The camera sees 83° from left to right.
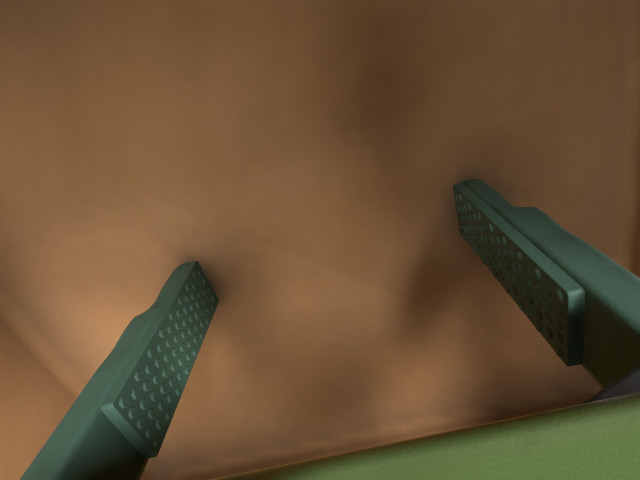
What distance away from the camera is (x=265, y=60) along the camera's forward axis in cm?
11.6

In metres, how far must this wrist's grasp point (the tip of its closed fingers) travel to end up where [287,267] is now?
0.019

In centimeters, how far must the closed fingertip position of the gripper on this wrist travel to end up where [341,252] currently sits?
0.7

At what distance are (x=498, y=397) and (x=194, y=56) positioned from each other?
20.9 centimetres

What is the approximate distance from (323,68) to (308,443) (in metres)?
0.194

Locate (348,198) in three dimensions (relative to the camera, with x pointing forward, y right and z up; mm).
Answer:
(137, 11, 16)

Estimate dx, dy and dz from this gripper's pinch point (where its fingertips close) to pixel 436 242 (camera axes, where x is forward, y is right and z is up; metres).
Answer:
(0.000, 0.045, 0.002)

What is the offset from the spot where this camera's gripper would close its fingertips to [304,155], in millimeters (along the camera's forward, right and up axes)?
(-16, -8, 34)

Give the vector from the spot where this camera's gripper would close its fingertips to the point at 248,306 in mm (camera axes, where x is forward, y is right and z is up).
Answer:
(15, -35, -27)

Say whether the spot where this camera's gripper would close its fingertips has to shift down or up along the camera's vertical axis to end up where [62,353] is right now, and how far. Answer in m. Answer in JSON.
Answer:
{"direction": "down", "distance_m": 0.052}

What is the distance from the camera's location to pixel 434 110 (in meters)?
0.123

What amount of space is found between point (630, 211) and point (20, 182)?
232mm

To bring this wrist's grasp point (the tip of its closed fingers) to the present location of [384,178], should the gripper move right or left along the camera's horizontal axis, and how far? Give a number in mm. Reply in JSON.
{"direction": "right", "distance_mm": 21}

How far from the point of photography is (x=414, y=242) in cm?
14.6

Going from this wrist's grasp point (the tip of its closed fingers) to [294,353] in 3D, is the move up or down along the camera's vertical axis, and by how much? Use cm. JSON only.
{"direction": "down", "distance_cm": 5.2}

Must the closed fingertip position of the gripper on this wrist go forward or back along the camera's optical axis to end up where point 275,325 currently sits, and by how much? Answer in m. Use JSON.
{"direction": "forward", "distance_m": 0.020}

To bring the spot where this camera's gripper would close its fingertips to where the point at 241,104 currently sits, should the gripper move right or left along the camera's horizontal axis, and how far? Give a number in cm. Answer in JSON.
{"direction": "left", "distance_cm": 2.9}

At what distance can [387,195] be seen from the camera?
0.449ft

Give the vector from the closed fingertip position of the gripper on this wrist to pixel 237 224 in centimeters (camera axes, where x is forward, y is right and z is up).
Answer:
(-0.4, -3.5, 0.9)

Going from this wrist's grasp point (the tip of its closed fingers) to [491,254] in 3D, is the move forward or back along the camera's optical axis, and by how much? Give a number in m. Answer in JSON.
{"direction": "back", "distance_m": 0.036}
